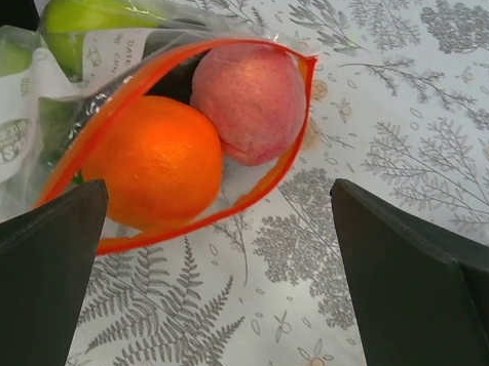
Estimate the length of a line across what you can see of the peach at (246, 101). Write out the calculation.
Actual span ≈ 5.9 cm
Opposite edges: (214, 124), (295, 68)
Apparent span = sqrt((295 - 214)^2 + (124 - 68)^2) = 98 px
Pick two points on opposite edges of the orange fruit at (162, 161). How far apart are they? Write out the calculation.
Actual span ≈ 7.3 cm
Opposite edges: (121, 222), (197, 111)
Apparent span = sqrt((197 - 121)^2 + (222 - 111)^2) = 135 px
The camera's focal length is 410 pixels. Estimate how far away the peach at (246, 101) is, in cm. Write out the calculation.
Distance from the camera = focal length * actual span / apparent span = 410 * 5.9 / 98 = 24.7 cm
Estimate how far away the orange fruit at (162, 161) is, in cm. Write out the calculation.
Distance from the camera = focal length * actual span / apparent span = 410 * 7.3 / 135 = 22.2 cm
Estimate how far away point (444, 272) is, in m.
0.07
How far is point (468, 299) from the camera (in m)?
0.07
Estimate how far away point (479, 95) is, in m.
0.33
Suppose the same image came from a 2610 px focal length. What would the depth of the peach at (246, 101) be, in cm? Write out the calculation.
Distance from the camera = focal length * actual span / apparent span = 2610 * 5.9 / 98 = 157.1 cm
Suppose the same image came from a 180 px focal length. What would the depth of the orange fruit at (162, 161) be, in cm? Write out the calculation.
Distance from the camera = focal length * actual span / apparent span = 180 * 7.3 / 135 = 9.7 cm
